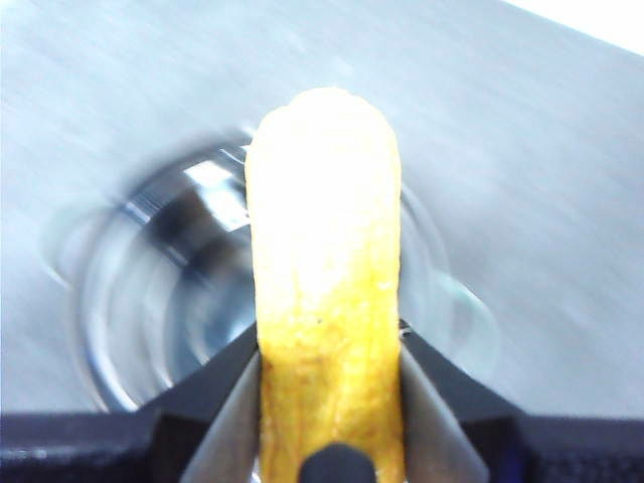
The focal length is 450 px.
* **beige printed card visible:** No
* **true distance the corn at x=324, y=243 to the spot at pixel x=594, y=60 (cm):** 56.5
* **the spot at pixel x=593, y=312 or the spot at pixel x=197, y=132 nearer camera:** spot at pixel x=593, y=312
